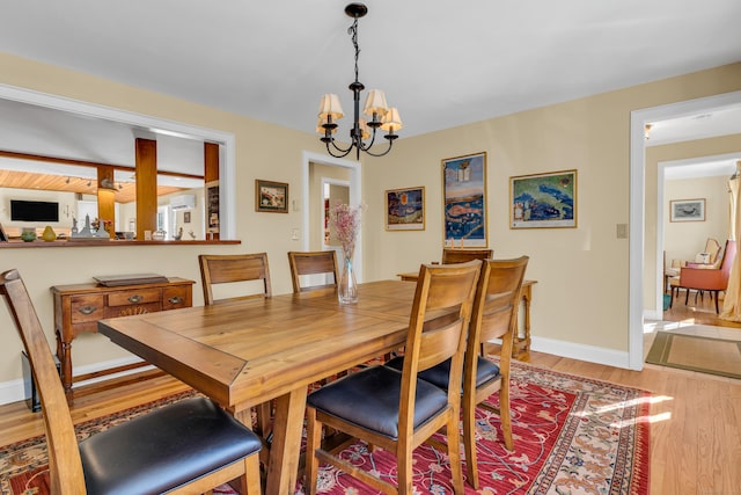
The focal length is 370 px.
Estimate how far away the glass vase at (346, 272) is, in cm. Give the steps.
Edge pixels: (348, 249), (347, 303)
True size ≈ 28.5 cm
Size in the image = √((348 - 347)² + (303 - 249)²) = 54 px
Distance from the camera = focal length · true size / size in the image = 370 · 28.5 / 54 = 195.3 cm
